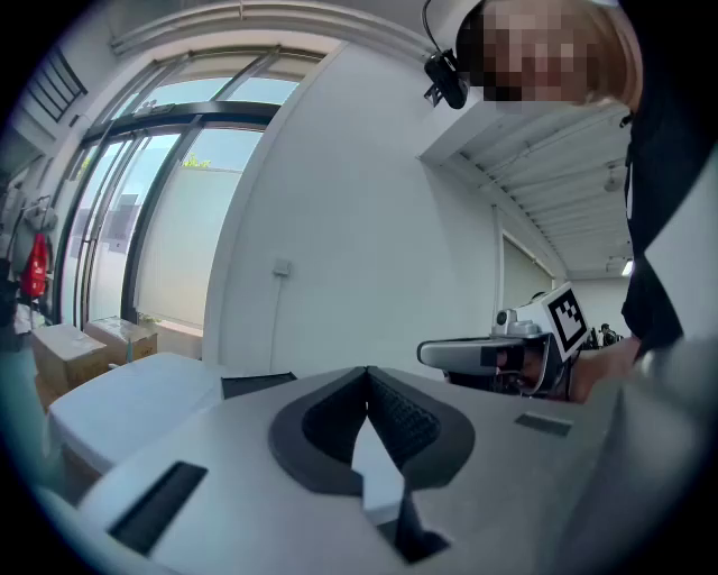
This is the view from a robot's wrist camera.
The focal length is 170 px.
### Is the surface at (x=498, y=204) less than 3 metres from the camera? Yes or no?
yes

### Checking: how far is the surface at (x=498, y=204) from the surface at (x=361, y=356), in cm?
220.3 centimetres

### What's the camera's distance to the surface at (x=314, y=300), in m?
0.913 metres

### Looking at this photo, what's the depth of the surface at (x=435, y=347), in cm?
15.7 centimetres

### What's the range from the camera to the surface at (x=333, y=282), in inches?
37.5 inches

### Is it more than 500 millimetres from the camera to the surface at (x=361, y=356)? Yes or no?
yes

